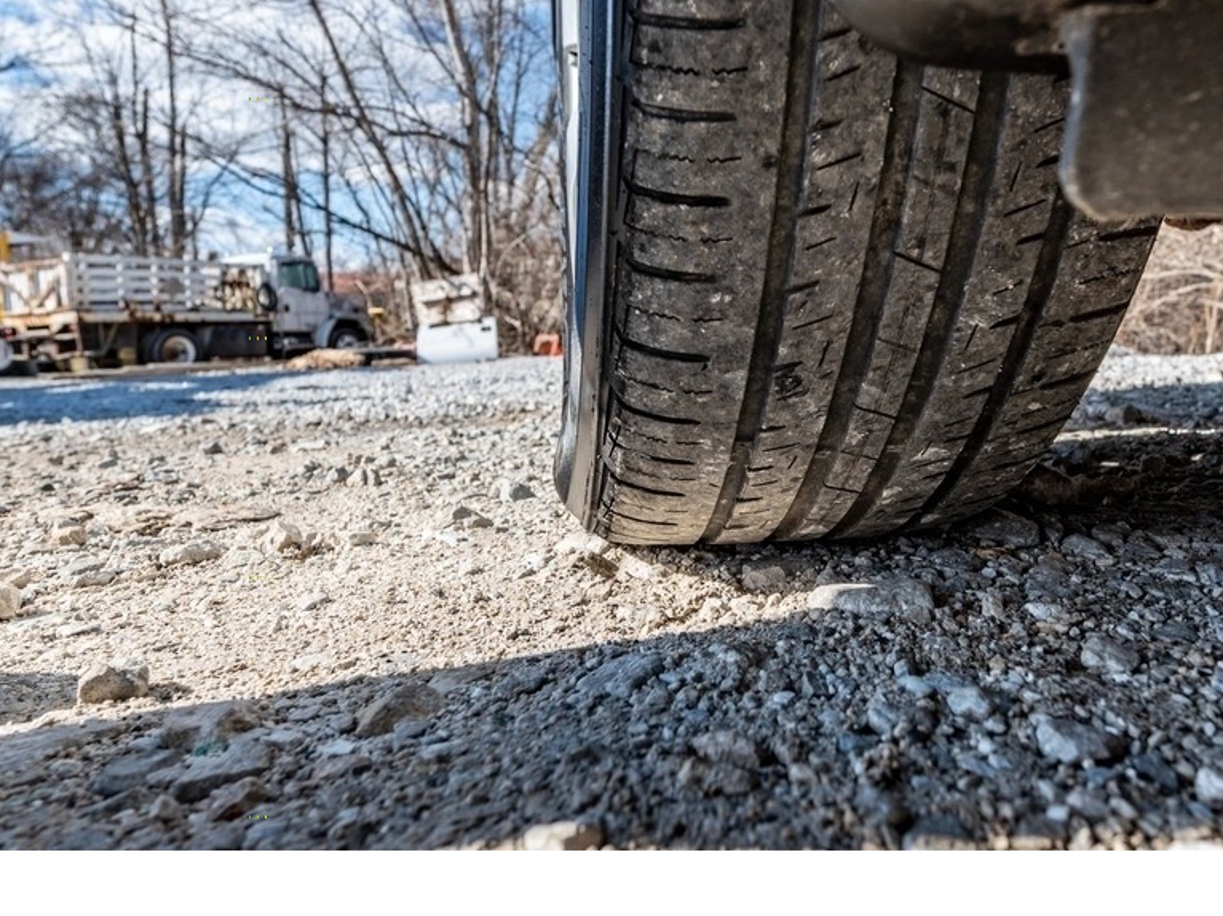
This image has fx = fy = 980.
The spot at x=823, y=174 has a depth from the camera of 37.8 centimeters.
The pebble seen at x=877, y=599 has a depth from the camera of 45.6 centimeters.
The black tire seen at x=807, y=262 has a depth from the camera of 39.7 centimeters.
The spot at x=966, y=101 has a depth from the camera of 37.5 centimeters.
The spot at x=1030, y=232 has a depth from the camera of 40.6 centimeters.
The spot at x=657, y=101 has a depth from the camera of 36.1 centimeters.
